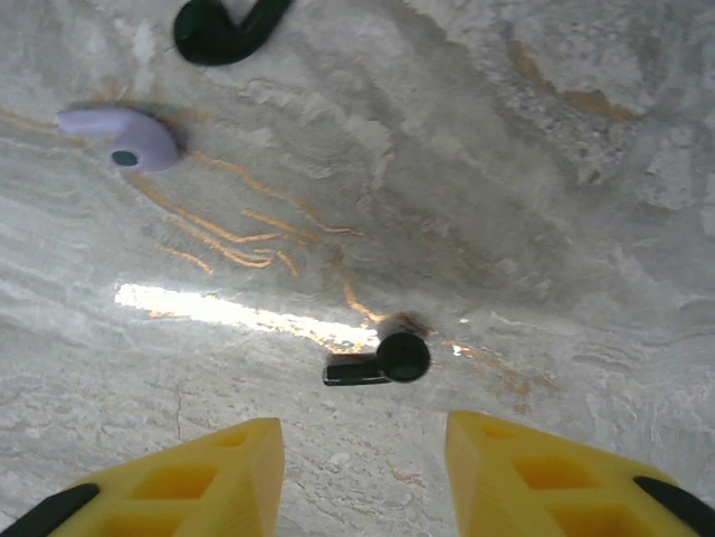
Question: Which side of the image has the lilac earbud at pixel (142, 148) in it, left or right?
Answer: Left.

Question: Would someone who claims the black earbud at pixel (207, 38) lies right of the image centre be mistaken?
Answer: Yes.

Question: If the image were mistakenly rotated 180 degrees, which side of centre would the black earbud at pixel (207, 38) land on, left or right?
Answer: Right.

